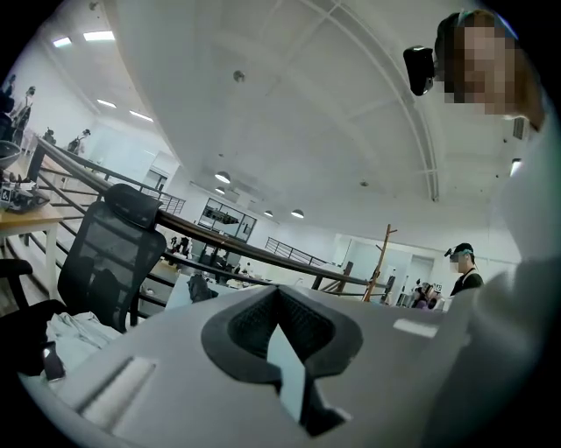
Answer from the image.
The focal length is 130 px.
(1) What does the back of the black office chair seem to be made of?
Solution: It seems to be made of mesh fabric.
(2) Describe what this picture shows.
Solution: A wide-angle view from a gripper shows its dark jaws over a pale surface in a bright white room, with an empty black office chair and railings on the left and people wearing head-mounted gear on the right.
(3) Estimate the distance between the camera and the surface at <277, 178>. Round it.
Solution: Roughly 5.1 metres.
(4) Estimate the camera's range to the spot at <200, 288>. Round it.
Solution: Roughly 0.5 metres.
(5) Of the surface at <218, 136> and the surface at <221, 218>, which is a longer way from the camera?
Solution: The surface at <221, 218>.
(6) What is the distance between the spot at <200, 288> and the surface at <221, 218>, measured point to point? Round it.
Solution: Roughly 6.5 metres.
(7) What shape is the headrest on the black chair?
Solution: It is a wide, rounded rectangle.
